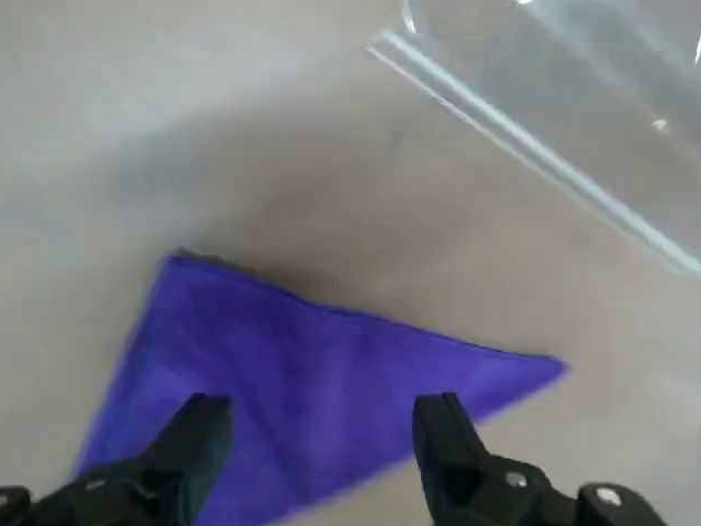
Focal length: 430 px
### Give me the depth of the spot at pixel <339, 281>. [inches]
10.0 in.

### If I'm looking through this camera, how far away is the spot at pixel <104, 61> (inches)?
7.7 in.

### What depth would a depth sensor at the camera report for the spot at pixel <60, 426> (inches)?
9.4 in.

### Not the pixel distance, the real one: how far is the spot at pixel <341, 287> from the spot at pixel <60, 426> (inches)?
7.0 in.

